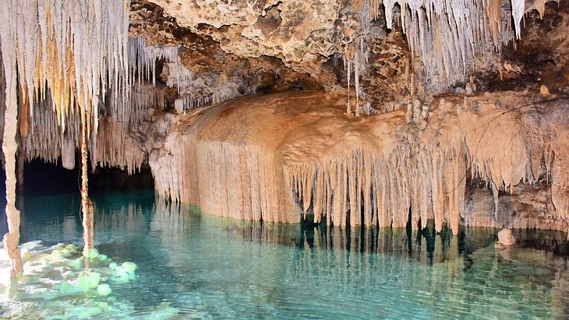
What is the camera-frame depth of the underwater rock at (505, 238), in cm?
825.8
